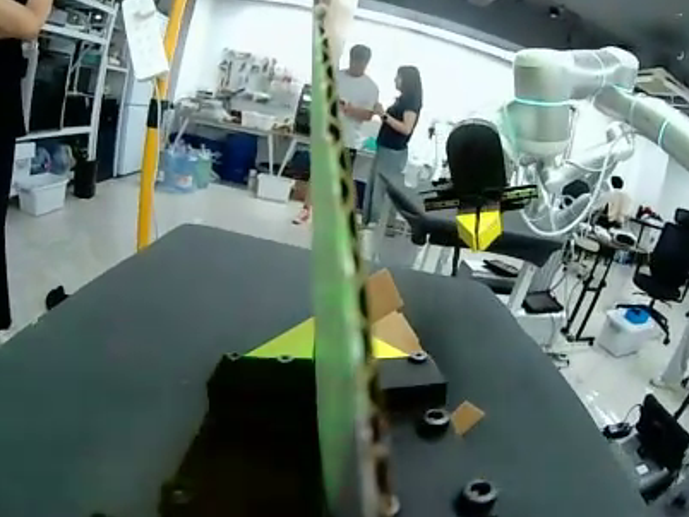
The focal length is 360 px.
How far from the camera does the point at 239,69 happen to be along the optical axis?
13.897 feet

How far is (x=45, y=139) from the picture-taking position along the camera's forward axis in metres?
2.118

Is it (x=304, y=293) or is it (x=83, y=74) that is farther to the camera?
(x=83, y=74)

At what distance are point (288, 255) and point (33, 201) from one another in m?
2.498

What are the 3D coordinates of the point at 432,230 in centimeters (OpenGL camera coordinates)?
(33.4, 10.1, -134.4)

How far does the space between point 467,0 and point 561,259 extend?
12.107 feet

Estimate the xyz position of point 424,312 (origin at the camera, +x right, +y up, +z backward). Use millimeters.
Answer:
(131, -92, -589)

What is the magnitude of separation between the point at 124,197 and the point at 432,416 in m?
3.486

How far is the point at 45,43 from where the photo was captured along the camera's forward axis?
1829 mm

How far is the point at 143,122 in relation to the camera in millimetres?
3391

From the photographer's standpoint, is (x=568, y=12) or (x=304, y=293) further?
(x=568, y=12)

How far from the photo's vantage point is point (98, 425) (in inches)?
9.21

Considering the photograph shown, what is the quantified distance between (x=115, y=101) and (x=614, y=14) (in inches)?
238.05

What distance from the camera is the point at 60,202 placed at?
219.9 centimetres

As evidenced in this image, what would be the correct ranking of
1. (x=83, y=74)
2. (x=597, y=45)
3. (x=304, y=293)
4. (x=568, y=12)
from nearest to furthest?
(x=304, y=293) < (x=83, y=74) < (x=568, y=12) < (x=597, y=45)

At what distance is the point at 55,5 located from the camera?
165.7cm

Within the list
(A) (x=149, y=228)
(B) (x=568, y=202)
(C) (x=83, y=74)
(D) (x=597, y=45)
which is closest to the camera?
(A) (x=149, y=228)

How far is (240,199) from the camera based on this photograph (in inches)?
144.59

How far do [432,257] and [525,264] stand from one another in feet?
1.554

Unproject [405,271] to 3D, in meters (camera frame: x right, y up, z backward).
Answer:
(0.125, -0.028, -0.744)

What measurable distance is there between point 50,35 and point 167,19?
1.707 metres

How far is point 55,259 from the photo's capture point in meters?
1.641

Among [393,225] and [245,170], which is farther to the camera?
[245,170]
